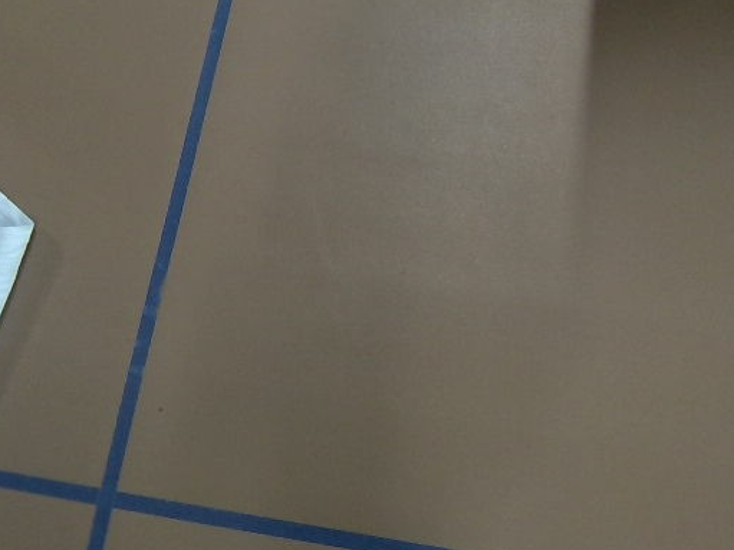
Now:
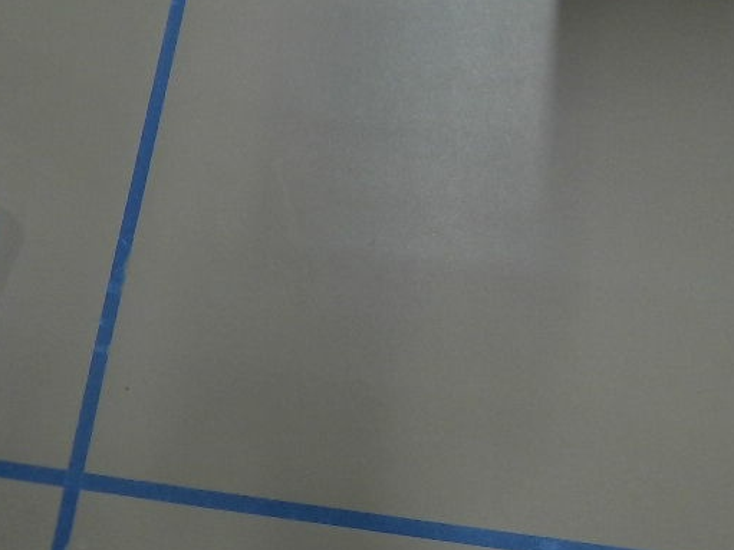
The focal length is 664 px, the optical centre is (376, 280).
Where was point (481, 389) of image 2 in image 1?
[508, 421]
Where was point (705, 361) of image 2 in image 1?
[731, 398]
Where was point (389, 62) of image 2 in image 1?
[423, 94]
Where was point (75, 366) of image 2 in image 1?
[110, 387]
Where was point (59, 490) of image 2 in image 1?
[92, 508]
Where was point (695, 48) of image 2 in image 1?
[726, 87]
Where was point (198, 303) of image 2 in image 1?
[232, 328]
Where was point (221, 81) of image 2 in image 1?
[258, 109]
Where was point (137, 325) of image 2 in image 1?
[171, 347]
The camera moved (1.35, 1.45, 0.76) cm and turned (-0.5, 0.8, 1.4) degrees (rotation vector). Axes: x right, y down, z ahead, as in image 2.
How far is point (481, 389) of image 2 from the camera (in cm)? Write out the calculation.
In image 1: (508, 421)
Lens distortion: small
With the camera's turn undone = (508, 421) rotated by (0.5, -0.8, -1.4) degrees = (501, 411)
Disparity in y = 411 - 389 = 22 px
Pixels from centre = 411 - 280 = 131 px
Depth = (focal length × move down - pixels from centre × move ahead) / disparity = (664 × 1.45 - 131 × 0.76) / 22 = (962.8 - 99.56) / 22 = 863.24 / 22 = 39.2 cm
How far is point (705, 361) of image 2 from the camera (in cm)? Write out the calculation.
In image 1: (731, 398)
Lens distortion: small
With the camera's turn undone = (731, 398) rotated by (0.5, -0.8, -1.4) degrees = (721, 383)
Disparity in y = 383 - 361 = 22 px
Pixels from centre = 383 - 280 = 103 px
Depth = (focal length × move down - pixels from centre × move ahead) / disparity = (664 × 1.45 - 103 × 0.76) / 22 = (962.8 - 78.28) / 22 = 884.52 / 22 = 40.2 cm
